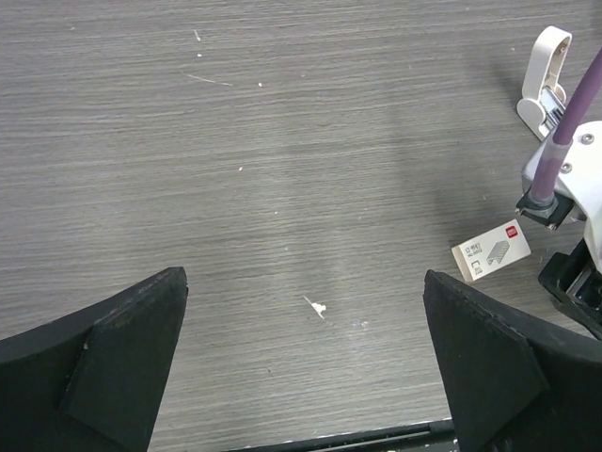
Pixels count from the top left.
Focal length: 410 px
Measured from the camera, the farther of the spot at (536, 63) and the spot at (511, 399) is the spot at (536, 63).
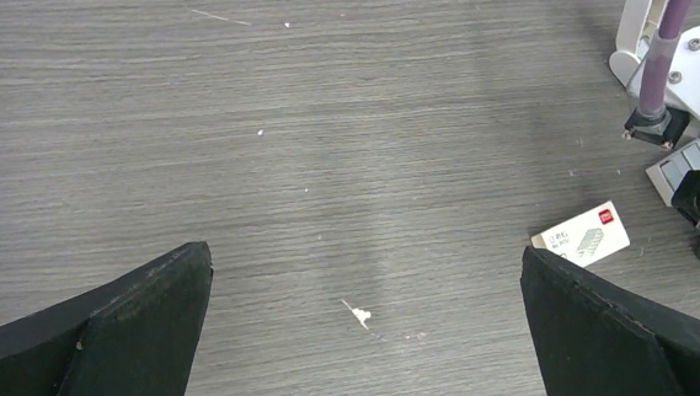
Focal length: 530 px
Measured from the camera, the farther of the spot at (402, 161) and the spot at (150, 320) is the spot at (402, 161).
